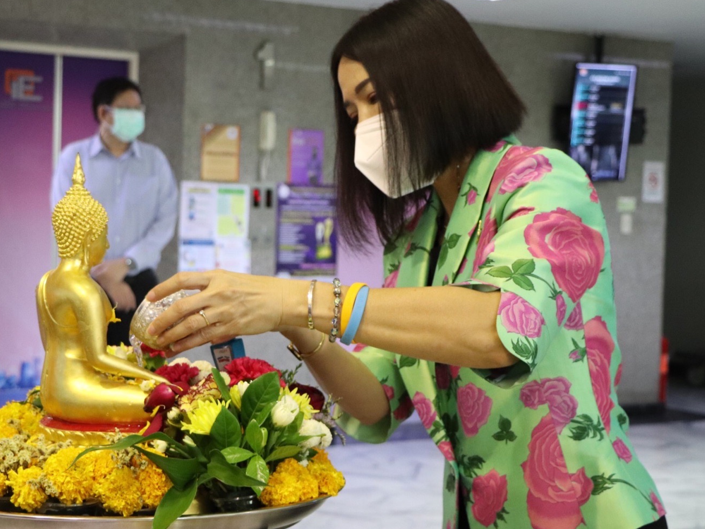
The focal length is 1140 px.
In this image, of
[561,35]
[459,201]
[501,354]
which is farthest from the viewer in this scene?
[561,35]

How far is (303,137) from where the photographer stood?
702cm

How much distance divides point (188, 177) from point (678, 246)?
6381mm

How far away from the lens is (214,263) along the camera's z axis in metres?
6.69

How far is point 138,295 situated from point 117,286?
6.0 inches

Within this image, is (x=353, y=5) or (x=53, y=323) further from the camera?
(x=353, y=5)

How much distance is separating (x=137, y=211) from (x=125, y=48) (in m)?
1.26

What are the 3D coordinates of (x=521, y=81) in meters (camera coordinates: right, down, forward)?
(1.15, -1.24, 7.73)

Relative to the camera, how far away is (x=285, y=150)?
6972mm

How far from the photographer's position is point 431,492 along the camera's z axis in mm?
5659

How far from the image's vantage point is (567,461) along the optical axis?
4.58ft

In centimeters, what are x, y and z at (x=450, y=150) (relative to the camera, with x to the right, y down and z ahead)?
(13, -14, 145)

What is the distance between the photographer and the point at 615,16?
24.0ft

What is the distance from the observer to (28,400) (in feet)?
5.24

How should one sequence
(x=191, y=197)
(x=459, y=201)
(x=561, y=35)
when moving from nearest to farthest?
(x=459, y=201) → (x=191, y=197) → (x=561, y=35)

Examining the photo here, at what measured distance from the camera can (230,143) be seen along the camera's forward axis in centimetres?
674

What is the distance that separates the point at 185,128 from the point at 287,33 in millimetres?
903

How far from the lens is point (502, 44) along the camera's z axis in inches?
302

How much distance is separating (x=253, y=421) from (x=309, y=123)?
587cm

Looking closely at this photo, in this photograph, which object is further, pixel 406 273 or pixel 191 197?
pixel 191 197

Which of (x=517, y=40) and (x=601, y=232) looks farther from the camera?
(x=517, y=40)

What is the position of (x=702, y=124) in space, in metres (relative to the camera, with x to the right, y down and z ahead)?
(3.42, -1.37, 11.15)

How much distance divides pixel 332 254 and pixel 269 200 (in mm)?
562
